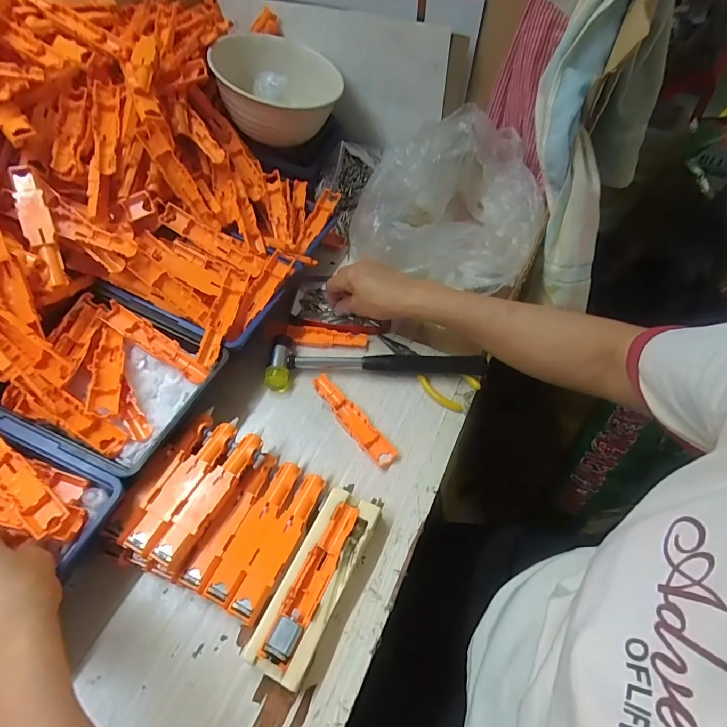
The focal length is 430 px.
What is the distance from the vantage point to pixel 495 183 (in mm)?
539

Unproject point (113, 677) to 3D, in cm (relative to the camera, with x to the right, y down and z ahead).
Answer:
(-18.2, 22.9, 31.2)

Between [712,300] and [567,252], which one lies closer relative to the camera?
[567,252]

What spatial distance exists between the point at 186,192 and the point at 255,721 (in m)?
0.488

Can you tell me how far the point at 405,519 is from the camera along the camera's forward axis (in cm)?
38.3

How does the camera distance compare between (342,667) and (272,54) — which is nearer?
(342,667)

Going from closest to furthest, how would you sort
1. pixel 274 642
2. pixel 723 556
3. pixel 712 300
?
pixel 723 556 → pixel 274 642 → pixel 712 300

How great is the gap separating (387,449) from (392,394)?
0.068 m

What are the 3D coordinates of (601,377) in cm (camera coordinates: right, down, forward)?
(21.1, 1.3, 38.0)

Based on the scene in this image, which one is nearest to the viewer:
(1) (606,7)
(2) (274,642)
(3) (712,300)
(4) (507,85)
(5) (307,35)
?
(2) (274,642)

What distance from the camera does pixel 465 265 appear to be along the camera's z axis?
0.524 metres

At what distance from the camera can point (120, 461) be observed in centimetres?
35.1

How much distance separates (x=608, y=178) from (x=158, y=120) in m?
0.533

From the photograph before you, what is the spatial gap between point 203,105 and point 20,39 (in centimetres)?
18.7

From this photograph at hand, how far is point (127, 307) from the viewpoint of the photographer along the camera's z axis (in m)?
0.425

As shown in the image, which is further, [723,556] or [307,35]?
[307,35]

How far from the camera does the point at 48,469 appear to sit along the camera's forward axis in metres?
0.340

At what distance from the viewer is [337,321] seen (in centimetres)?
52.3

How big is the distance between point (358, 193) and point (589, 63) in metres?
0.314

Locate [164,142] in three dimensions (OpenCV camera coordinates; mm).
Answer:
(-210, -233, 452)

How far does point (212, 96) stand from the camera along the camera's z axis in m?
0.545

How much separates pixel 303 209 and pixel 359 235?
0.111 metres

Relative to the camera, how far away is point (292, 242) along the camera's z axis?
532 mm
